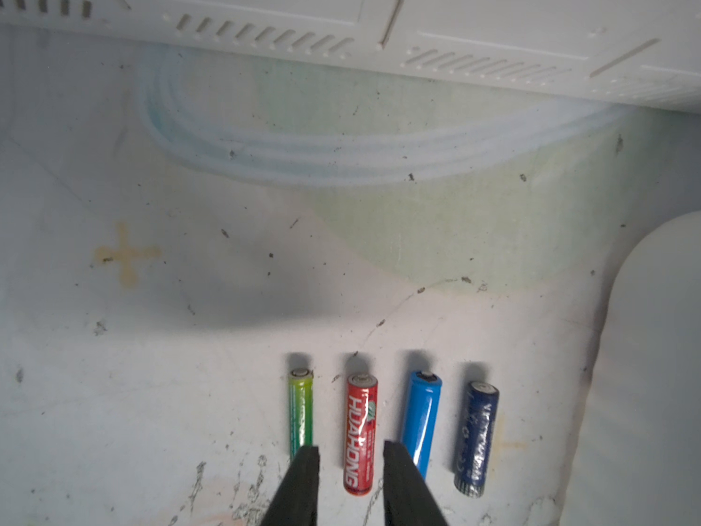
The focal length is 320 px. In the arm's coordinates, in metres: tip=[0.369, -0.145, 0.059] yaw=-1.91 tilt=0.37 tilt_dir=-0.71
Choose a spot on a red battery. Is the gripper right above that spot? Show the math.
Red battery: pixel (359, 421)
Spot straight below the gripper: (337, 372)
Offset right in the image ≈ 0.008 m
Offset up in the image ≈ -0.015 m
Image right, in the arm's axes = (cos(yaw), sin(yaw)) = (cos(-1.91), sin(-1.91)) = (-0.333, -0.943)
Image up, in the arm's axes = (-sin(yaw), cos(yaw)) = (0.943, -0.333)
Move = offset right × image right + offset up × image up = 0.008 × (-0.333, -0.943) + (-0.015) × (0.943, -0.333) = (-0.017, -0.003) m
Goal = tip + move = (0.369, -0.145) + (-0.017, -0.003) = (0.352, -0.148) m
Distance to move = √((-0.017)² + (-0.003)²) = 0.017 m
Lined up (within 0.02 m)? 0.017 < 0.02, so yes
